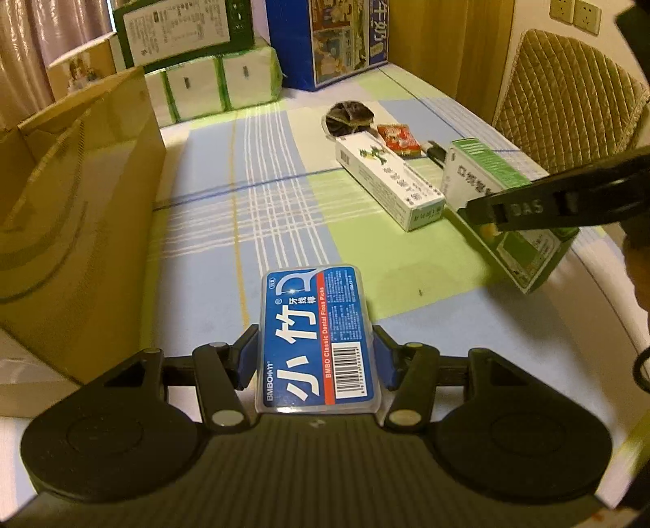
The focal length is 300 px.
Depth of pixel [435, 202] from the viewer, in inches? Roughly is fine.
Close to 9 inches.

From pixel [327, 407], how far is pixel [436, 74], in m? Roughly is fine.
Straight line: 0.90 metres.

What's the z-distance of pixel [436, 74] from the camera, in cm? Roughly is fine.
Depth: 71 centimetres.

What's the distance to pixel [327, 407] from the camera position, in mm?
116 millimetres, roughly.

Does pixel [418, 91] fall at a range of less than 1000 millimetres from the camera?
yes

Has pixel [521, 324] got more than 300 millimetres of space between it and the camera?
no

